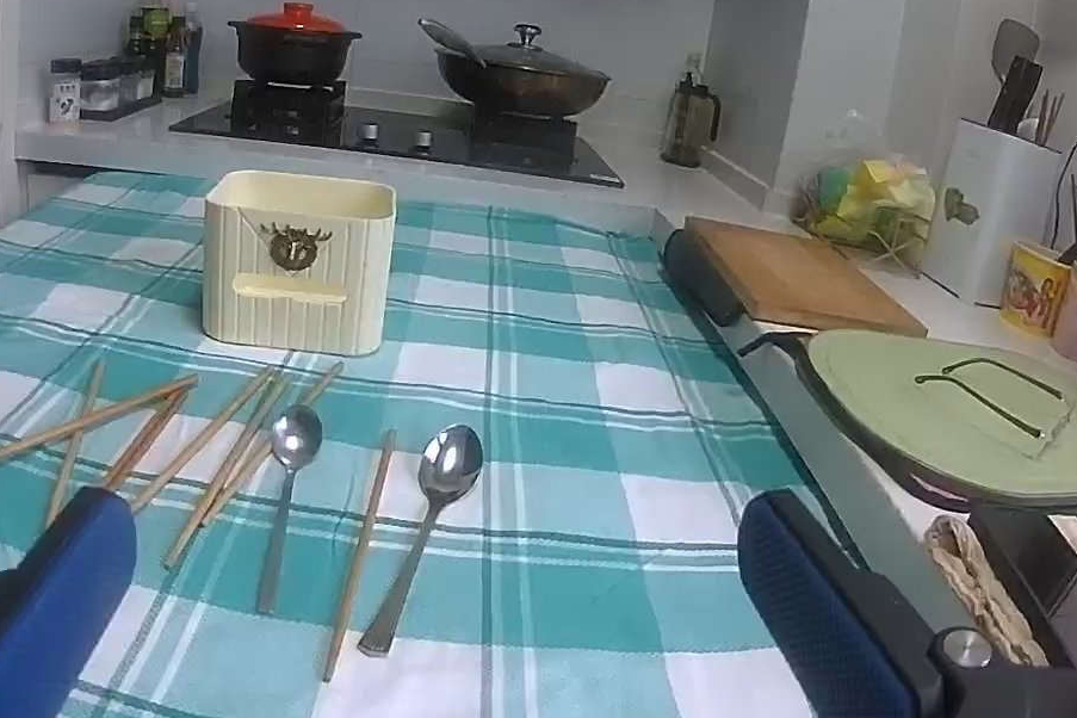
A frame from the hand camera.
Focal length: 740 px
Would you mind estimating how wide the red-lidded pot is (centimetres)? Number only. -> 20.5
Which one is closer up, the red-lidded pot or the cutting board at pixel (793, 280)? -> cutting board
